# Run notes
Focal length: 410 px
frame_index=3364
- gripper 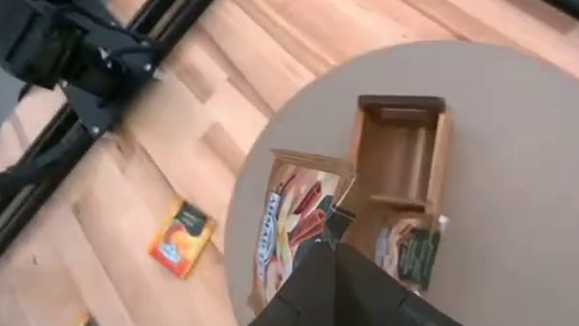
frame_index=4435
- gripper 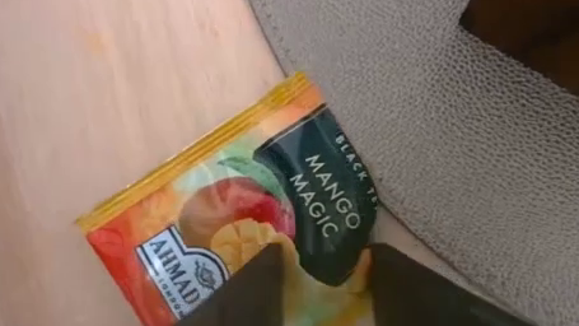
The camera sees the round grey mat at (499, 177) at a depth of 10.5 cm.
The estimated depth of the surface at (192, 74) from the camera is 12.0 cm.
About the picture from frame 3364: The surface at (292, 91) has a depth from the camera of 45.7 cm.
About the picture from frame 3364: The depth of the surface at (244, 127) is 46.9 cm.
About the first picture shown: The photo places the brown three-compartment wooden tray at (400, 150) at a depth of 38.2 cm.
